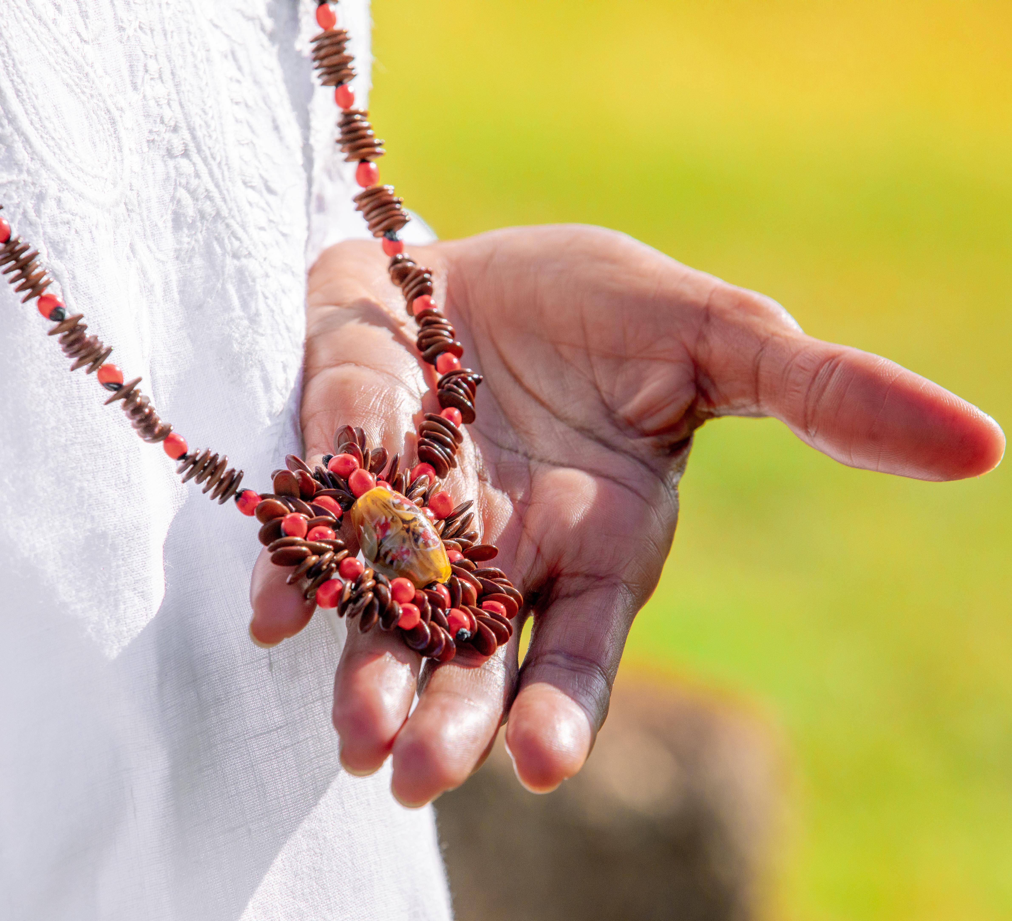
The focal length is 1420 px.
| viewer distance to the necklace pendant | 11.9 inches. |
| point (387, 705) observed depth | 10.5 inches. |
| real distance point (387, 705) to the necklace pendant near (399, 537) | 1.8 inches. |
